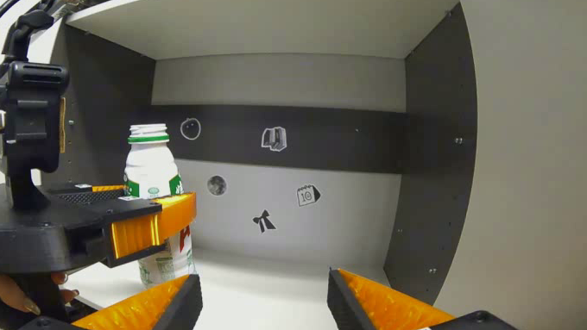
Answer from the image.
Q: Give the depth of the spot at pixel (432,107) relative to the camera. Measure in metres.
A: I'd estimate 0.318 metres.
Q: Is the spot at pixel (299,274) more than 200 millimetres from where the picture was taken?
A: Yes.
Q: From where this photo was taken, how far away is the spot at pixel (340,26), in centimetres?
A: Somewhere near 32.5 centimetres.
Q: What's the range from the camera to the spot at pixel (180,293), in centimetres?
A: It's roughly 11.7 centimetres from the lens.
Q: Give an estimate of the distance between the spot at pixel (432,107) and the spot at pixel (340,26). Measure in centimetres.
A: Just about 17.1 centimetres.
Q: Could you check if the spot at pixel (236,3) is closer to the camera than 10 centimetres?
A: No.
